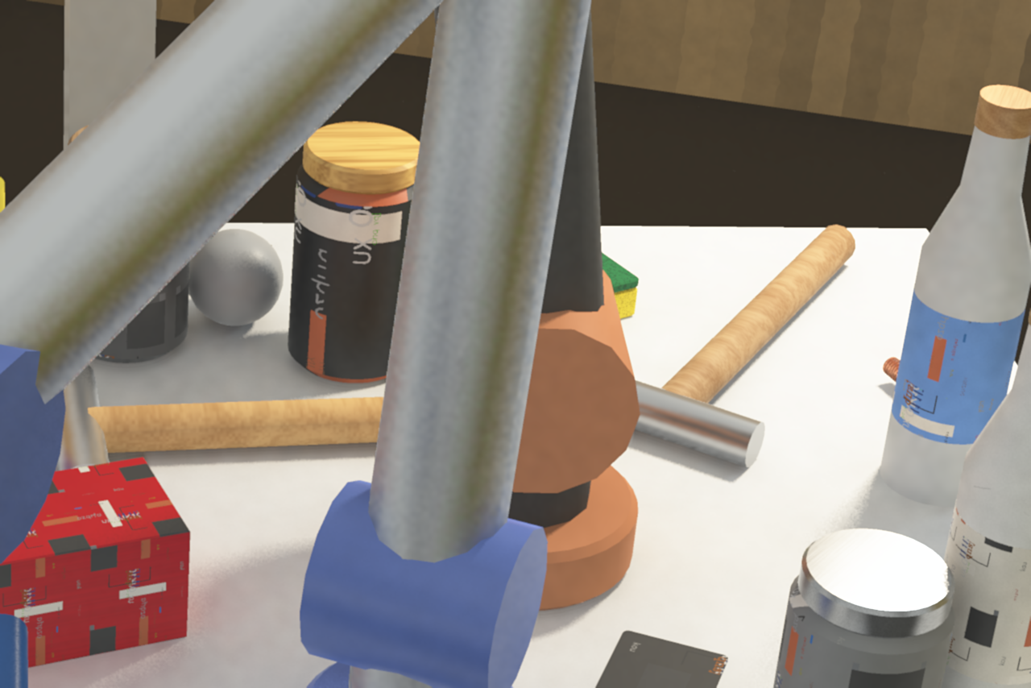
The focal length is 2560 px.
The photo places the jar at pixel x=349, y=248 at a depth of 1.41 m.
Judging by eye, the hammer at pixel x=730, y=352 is 1.48 m from the camera.
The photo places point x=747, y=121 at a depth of 3.69 m.
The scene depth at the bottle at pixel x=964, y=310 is 1.34 m.
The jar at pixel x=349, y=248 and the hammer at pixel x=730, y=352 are 0.24 m apart.
